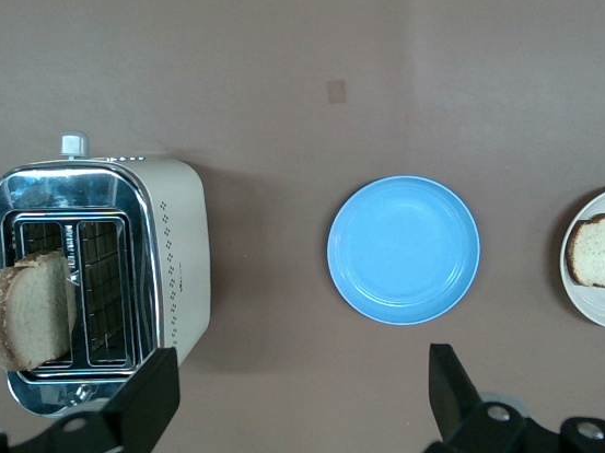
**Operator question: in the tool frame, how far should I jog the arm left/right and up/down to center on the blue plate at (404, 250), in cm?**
right 10.3, down 4.6

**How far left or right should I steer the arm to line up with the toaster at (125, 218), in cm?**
left 18.1

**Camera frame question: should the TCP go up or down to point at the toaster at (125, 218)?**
up

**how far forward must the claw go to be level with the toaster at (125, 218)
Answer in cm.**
22.4

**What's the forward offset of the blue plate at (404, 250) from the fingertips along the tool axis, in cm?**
39.9

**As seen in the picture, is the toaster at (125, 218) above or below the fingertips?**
above

